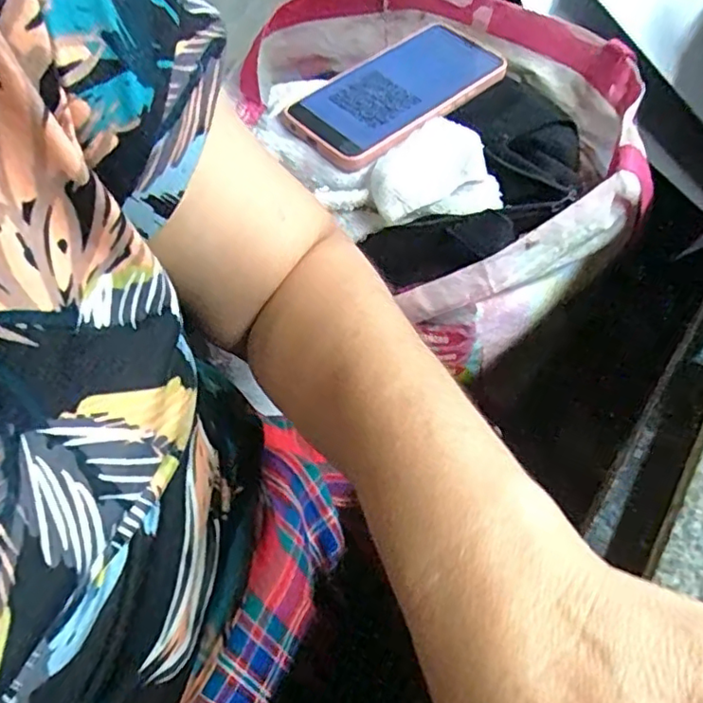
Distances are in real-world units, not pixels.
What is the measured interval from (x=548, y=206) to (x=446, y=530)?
0.283m

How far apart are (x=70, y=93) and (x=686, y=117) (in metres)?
0.739

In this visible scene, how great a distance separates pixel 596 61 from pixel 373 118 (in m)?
0.190

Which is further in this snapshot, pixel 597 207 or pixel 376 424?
pixel 597 207

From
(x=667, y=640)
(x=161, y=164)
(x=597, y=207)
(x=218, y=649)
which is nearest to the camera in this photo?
(x=667, y=640)

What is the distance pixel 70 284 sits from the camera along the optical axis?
0.675 ft

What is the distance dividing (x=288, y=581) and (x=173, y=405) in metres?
0.137

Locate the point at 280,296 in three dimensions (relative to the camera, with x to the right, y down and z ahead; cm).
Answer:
(-3.3, -2.6, 27.6)

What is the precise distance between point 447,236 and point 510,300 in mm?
66

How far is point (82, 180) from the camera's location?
18.9cm

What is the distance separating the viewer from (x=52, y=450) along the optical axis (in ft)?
0.677

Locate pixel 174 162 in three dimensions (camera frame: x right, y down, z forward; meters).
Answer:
(-0.065, -0.070, 0.221)

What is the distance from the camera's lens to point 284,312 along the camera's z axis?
0.272m

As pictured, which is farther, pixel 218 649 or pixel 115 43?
pixel 218 649

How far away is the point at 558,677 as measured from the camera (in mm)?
133

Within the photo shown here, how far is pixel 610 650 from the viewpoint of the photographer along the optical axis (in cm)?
13.5

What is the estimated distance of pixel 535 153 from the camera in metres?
0.411

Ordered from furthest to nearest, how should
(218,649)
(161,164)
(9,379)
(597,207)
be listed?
(597,207), (218,649), (161,164), (9,379)

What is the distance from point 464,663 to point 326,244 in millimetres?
195

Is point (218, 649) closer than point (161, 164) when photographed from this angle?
No

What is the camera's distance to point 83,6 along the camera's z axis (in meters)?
0.189

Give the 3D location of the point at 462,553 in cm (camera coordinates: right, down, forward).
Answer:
(2.9, 5.3, 15.6)

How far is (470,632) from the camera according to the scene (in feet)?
0.472
